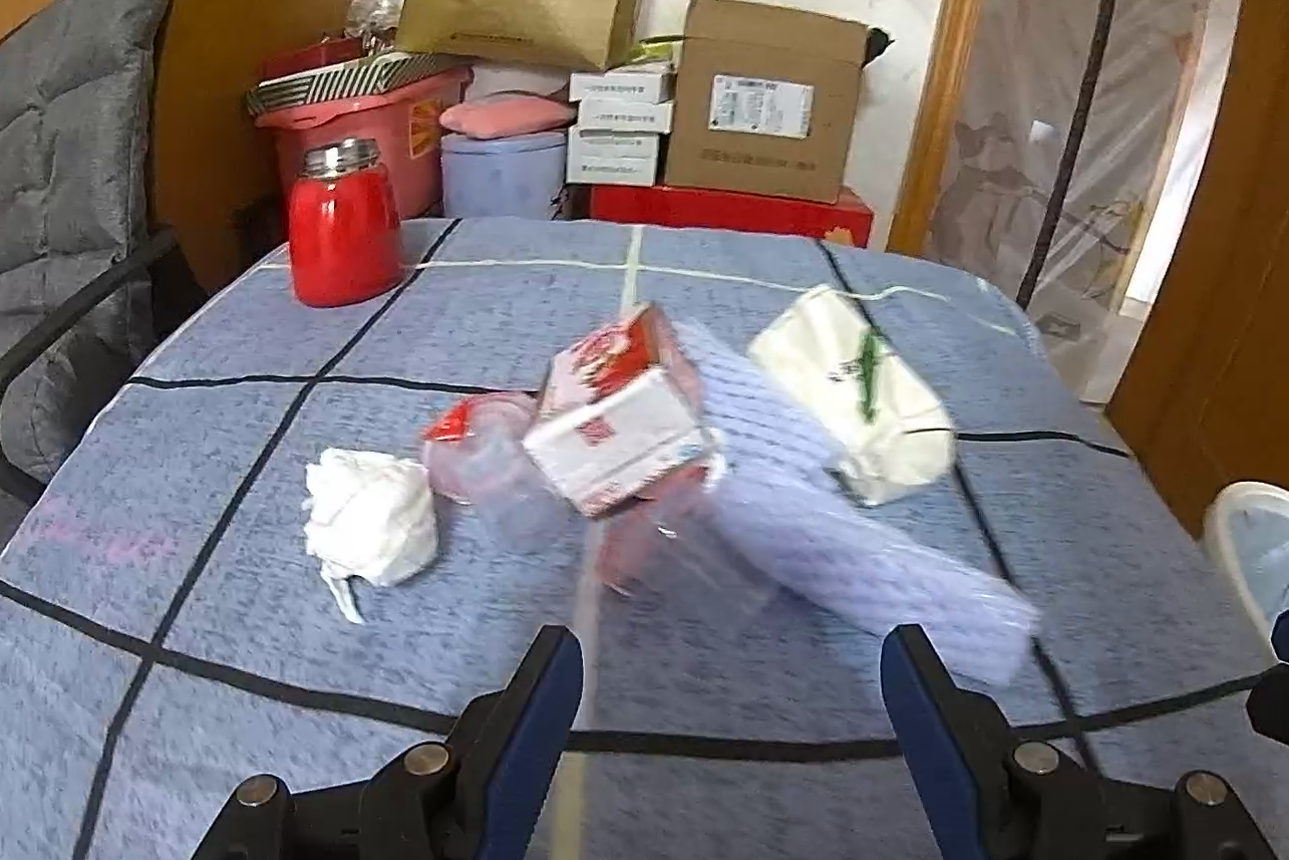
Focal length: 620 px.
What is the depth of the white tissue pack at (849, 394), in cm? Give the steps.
True size ≈ 9.5 cm
Edge pixels: (780, 315), (929, 484)
Size in pixels = sqrt((929 - 780)^2 + (484 - 315)^2) = 225 px
Distance = focal length * true size / size in pixels = 620 * 9.5 / 225 = 26.2 cm
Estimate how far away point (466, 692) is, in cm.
15.4
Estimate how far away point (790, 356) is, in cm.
25.6
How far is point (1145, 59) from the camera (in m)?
0.913
